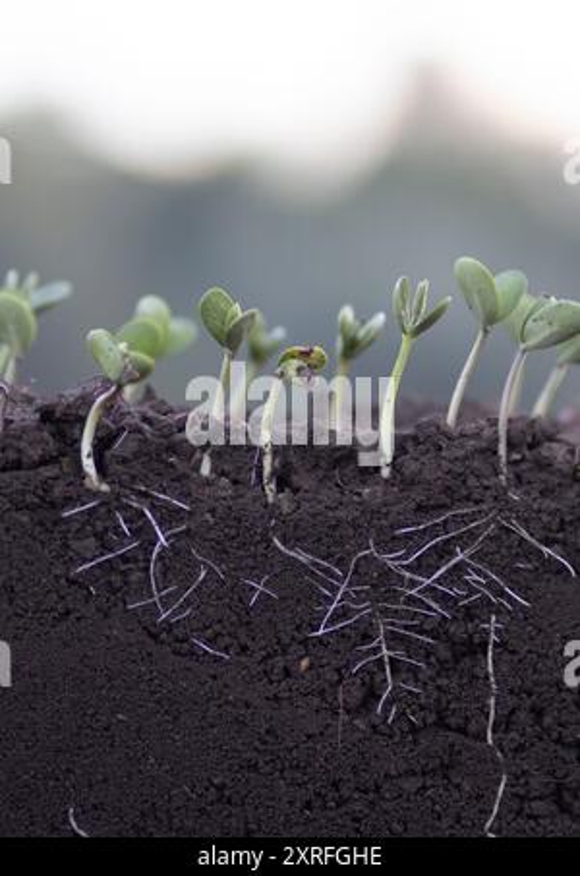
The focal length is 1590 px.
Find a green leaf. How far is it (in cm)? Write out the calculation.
Position in the image: (478, 291)
Edge pixels: (464, 258), (492, 323)
Size in the image = √((492 − 464)² + (323 − 258)²) = 71 px
True size ≈ 1.9 cm
Distance from the camera = focal length × true size / size in the image = 1590 × 1.9 / 71 = 42.5 cm
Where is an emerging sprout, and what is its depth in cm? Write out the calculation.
Position in the image: (410, 333)
Edge pixels: (383, 476), (420, 283)
Size in the image = √((420 − 383)² + (476 − 283)²) = 197 px
True size ≈ 5.3 cm
Distance from the camera = focal length × true size / size in the image = 1590 × 5.3 / 197 = 42.8 cm
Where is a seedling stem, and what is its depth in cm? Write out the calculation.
Position in the image: (393, 405)
Edge pixels: (383, 476), (405, 335)
Size in the image = √((405 − 383)² + (476 − 335)²) = 143 px
True size ≈ 3.9 cm
Distance from the camera = focal length × true size / size in the image = 1590 × 3.9 / 143 = 43.4 cm
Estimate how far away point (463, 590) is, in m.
0.421
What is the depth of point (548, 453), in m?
0.435
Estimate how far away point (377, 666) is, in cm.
42.1
